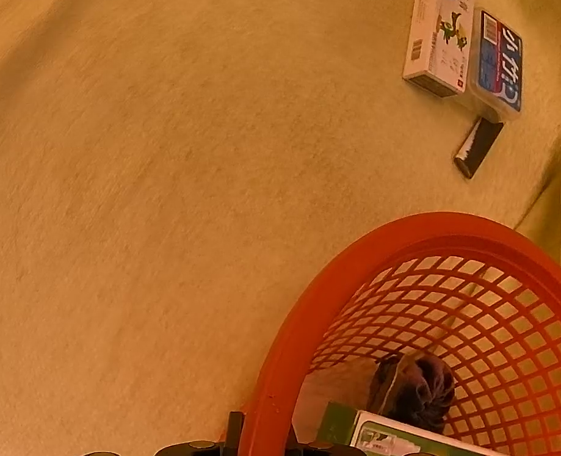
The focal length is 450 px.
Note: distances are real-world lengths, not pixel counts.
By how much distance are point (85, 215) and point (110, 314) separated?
5.7 centimetres

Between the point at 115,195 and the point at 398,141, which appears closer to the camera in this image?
the point at 115,195

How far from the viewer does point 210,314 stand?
25.7 cm

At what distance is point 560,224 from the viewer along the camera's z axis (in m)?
0.374

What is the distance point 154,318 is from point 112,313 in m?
0.024

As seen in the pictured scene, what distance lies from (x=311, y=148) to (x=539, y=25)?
0.318 metres

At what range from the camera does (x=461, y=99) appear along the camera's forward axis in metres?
0.327

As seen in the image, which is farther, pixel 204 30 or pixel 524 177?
pixel 524 177

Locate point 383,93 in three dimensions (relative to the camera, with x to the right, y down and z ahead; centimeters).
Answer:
(7.1, -9.5, 29.8)

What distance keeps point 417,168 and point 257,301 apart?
0.151 metres

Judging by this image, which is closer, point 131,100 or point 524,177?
point 131,100

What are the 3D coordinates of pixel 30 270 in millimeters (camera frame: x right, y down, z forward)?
(-133, 18, 213)

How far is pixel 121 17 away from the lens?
223 millimetres

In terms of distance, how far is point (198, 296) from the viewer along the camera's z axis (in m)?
0.253

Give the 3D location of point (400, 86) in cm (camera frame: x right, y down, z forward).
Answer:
(8.5, -10.3, 30.4)

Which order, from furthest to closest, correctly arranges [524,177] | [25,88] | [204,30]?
[524,177], [204,30], [25,88]

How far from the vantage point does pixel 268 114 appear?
0.866 feet

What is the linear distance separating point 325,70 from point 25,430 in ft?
0.947

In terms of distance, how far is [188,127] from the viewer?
9.62 inches

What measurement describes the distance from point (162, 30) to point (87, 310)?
0.163 metres

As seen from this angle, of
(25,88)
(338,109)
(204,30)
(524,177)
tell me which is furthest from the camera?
(524,177)

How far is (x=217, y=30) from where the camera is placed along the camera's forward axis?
24.7 centimetres

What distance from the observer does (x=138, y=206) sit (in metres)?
0.236
